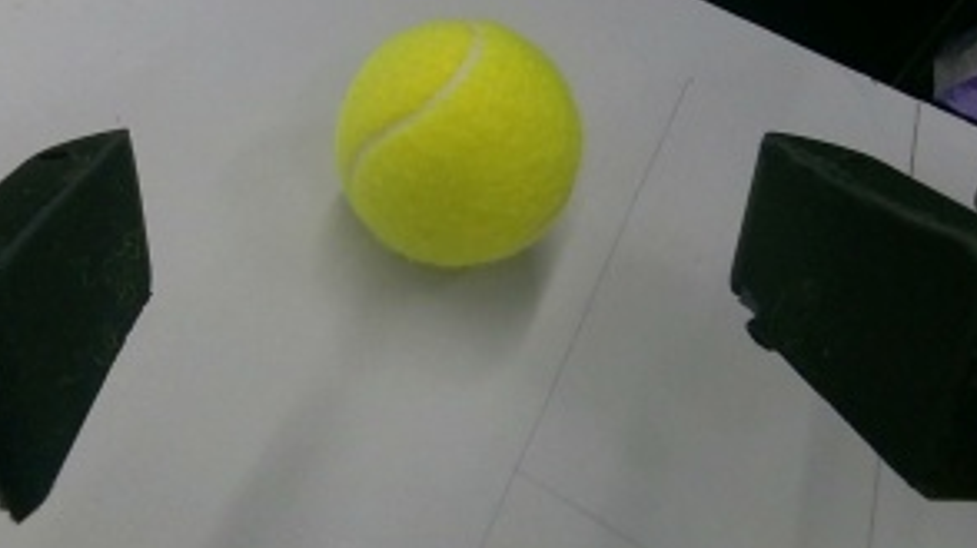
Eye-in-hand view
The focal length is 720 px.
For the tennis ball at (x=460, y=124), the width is 2.4 inches.
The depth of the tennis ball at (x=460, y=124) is 6.6 inches.
